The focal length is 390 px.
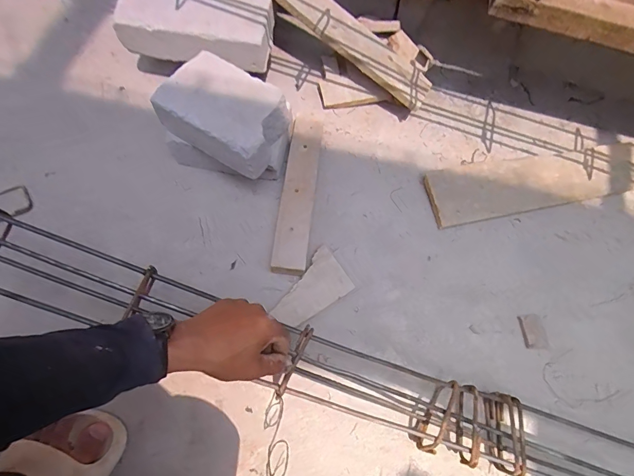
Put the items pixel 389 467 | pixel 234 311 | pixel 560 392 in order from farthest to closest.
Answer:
pixel 560 392
pixel 389 467
pixel 234 311

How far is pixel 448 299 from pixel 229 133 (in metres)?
0.448

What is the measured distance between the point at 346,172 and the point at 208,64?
30.2 centimetres

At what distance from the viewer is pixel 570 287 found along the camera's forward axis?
678mm

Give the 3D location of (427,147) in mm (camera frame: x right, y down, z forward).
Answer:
(223, -181, 776)

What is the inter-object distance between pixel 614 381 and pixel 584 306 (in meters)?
0.122

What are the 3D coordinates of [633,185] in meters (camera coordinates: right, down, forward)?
(0.629, -0.105, 0.767)

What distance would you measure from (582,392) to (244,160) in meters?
0.646

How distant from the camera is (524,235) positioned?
713 millimetres

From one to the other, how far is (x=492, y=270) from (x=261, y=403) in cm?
45.1

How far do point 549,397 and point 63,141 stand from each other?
0.988 meters

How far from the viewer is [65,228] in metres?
0.675

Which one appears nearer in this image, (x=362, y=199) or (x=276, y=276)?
(x=276, y=276)

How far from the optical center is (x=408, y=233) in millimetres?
697

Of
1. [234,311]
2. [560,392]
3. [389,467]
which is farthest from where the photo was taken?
[560,392]

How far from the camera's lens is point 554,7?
0.560 metres

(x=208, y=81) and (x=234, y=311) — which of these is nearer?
(x=234, y=311)

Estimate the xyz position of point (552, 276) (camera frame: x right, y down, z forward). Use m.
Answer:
(0.418, 0.068, 0.684)

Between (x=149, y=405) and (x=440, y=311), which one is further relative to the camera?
(x=440, y=311)

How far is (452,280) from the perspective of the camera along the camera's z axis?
0.671 meters

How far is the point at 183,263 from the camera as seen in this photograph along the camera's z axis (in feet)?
2.175

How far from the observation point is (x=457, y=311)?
0.650 m

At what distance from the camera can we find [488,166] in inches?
29.00
